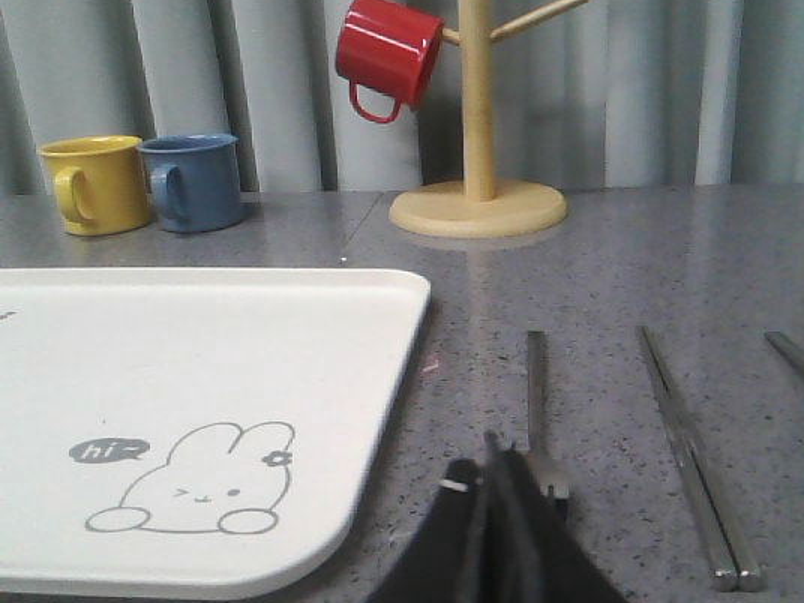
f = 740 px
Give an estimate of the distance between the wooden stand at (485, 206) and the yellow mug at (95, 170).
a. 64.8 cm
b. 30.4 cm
b
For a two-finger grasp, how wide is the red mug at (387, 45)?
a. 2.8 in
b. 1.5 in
a
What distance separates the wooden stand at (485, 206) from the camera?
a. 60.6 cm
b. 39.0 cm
a
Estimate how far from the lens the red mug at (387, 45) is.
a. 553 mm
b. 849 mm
a
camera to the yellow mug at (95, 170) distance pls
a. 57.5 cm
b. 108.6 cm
a
